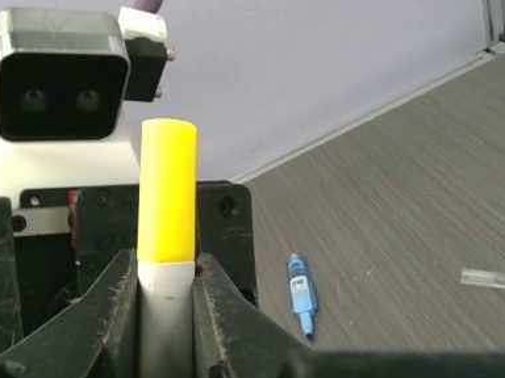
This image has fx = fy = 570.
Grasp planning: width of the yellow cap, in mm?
About 12 millimeters
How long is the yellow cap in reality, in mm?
About 30 millimeters
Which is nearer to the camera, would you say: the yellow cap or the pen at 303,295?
The yellow cap
